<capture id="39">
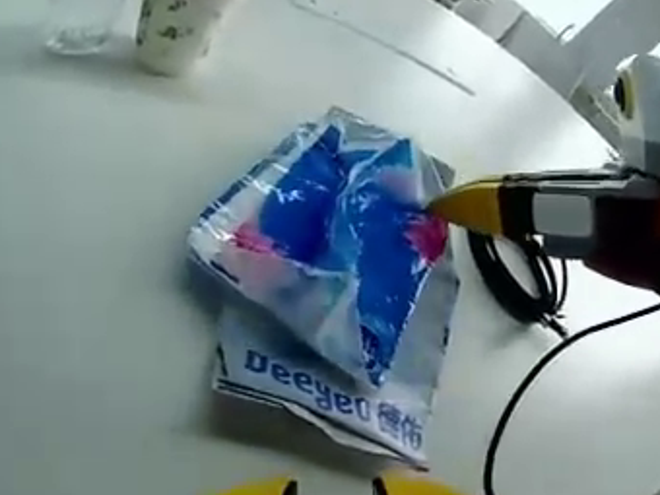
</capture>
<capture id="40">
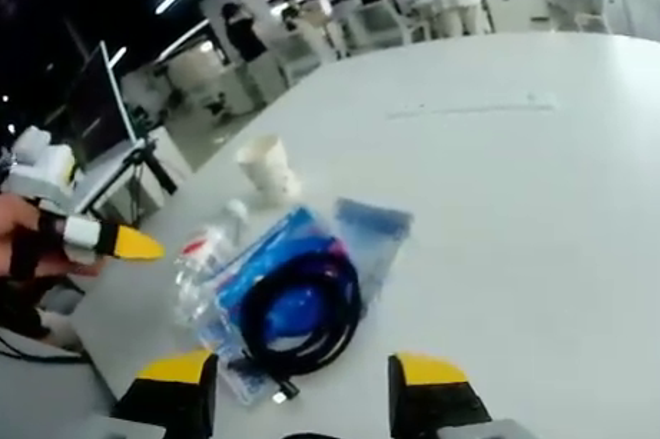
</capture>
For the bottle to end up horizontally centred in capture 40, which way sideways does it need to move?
Right
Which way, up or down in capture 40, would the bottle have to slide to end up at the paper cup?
Up
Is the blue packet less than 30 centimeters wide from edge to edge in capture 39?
Yes
